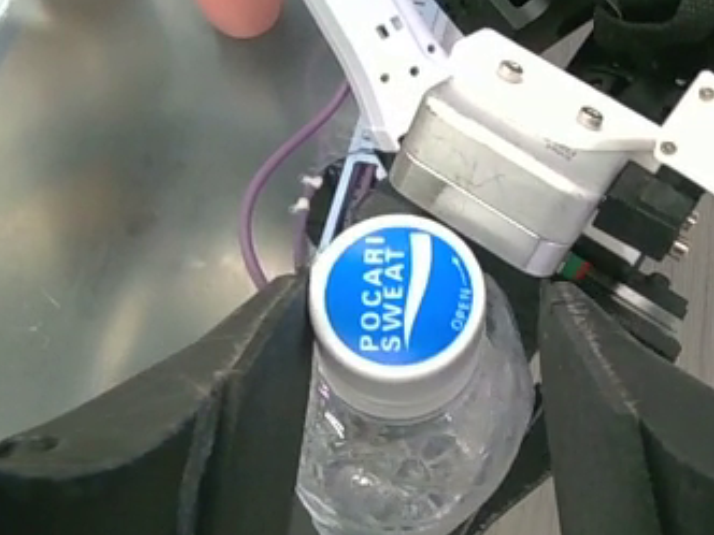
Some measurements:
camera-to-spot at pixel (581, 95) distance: 17.5 cm
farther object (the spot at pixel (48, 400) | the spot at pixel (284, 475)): the spot at pixel (48, 400)
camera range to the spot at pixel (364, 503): 18.0 cm
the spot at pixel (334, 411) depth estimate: 15.6 cm
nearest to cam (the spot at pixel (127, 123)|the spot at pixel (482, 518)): the spot at pixel (482, 518)
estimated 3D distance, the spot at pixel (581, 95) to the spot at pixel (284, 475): 10.1 cm
